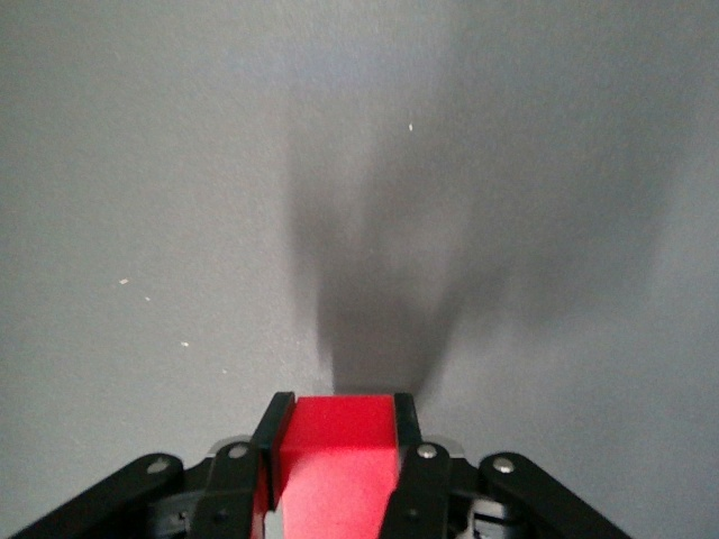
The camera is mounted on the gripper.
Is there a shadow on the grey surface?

Yes, there is a dark shadow on the grey surface.

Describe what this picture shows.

A black gripper with silver screws holds a red block at the bottom of the view, in front of a plain grey surface with a shadow and a few tiny white specks.

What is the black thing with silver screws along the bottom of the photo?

It is a robot gripper.

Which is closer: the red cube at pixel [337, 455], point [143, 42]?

The red cube at pixel [337, 455]

